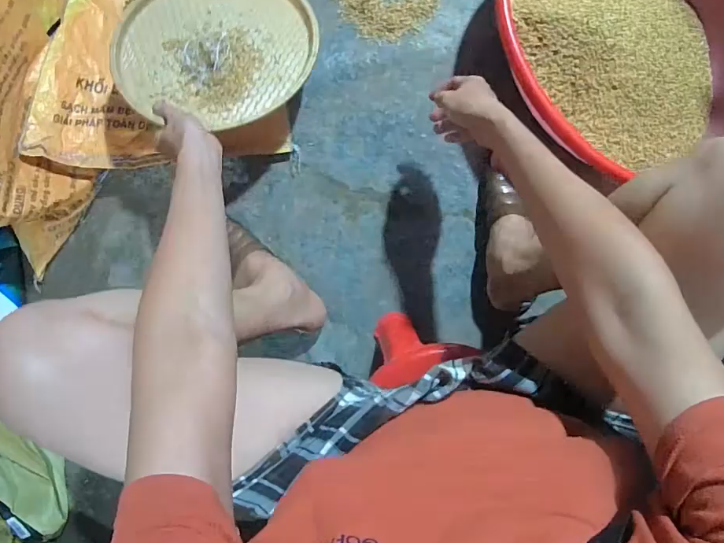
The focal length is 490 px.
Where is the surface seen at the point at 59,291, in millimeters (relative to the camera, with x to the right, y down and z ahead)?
(-508, 31, 693)

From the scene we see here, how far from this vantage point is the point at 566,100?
592 mm

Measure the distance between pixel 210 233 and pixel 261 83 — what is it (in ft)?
0.837

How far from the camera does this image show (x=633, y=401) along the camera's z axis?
0.243 meters

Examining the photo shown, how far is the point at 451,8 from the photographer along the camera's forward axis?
643 millimetres

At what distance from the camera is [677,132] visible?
0.612 meters

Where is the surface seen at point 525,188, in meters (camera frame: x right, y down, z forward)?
(0.130, -0.067, 0.370)

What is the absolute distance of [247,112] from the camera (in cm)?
55.3

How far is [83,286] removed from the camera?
707 mm

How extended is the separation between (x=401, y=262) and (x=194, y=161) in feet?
1.065

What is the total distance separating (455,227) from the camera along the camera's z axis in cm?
65.8

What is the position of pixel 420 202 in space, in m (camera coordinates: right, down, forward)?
(0.080, -0.095, 0.663)

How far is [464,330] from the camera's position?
0.662 metres

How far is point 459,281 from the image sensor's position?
66.2 cm
